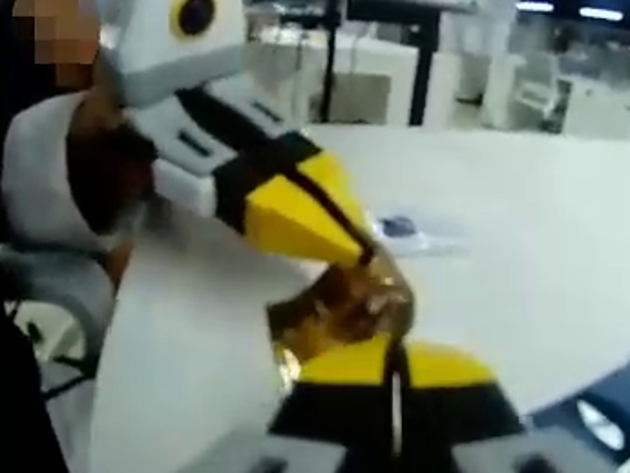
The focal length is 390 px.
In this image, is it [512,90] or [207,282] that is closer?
[207,282]

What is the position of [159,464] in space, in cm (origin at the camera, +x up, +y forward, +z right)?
(-7.7, 10.4, -5.6)

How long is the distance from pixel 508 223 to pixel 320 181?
0.166 m

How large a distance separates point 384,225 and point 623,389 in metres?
0.171

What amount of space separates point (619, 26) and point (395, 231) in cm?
539.9

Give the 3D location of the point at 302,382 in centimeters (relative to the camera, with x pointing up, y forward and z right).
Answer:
(-3.6, 9.1, -0.4)

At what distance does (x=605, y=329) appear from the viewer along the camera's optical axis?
0.504 feet

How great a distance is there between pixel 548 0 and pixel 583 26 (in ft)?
1.907

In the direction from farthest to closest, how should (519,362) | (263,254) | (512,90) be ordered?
(512,90), (263,254), (519,362)

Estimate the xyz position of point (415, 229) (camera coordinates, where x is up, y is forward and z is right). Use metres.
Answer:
(0.004, 0.240, 0.064)

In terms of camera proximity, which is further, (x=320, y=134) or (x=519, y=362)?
(x=320, y=134)

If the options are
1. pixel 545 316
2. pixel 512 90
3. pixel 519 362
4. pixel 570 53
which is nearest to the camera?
pixel 519 362

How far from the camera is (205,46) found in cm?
17.1

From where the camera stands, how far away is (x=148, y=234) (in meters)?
0.223

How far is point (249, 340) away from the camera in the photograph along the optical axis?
0.522 feet

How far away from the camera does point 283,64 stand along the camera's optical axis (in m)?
1.594

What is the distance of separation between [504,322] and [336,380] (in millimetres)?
115

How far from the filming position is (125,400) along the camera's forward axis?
0.124m

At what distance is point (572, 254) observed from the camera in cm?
21.6

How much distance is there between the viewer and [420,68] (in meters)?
0.697

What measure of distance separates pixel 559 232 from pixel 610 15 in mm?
5269

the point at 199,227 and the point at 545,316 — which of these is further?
the point at 199,227

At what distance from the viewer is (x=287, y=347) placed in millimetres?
141
